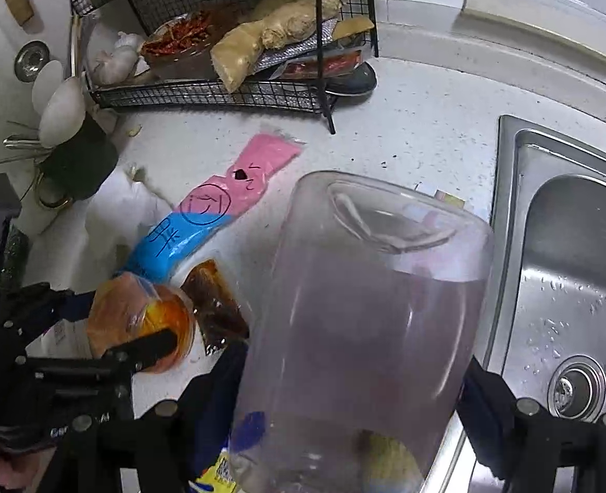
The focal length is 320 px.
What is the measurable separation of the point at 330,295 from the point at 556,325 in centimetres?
41.2

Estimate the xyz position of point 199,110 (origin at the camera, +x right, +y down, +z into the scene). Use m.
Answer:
(-0.130, -0.164, 0.349)

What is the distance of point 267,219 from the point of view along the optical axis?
255 mm

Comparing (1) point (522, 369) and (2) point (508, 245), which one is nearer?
(2) point (508, 245)

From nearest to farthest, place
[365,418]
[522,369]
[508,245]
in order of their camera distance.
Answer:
[365,418] → [508,245] → [522,369]

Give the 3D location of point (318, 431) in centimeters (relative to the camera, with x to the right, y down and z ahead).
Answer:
(0.3, 5.3, 8.0)

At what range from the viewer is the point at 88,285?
0.894ft

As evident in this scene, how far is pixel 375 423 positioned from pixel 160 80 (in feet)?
1.37

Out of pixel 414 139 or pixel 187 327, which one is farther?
pixel 414 139

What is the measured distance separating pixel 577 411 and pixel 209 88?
617 millimetres

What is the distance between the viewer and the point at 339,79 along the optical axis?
0.27 meters

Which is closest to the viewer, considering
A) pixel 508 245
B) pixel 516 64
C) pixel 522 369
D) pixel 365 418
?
pixel 365 418

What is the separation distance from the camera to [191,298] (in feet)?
0.75

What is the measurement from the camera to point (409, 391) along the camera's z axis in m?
0.08

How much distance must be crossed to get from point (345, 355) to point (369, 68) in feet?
0.97

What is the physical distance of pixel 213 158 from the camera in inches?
11.92

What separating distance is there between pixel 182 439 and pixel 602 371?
507mm

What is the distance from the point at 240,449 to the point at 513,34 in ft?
1.29

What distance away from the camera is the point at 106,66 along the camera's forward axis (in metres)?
0.32

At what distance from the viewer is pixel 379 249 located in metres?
0.09

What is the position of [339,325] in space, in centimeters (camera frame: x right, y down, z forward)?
(1.0, 2.2, 8.6)

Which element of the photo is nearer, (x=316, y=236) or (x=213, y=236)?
(x=316, y=236)

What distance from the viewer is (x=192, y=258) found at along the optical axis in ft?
0.84
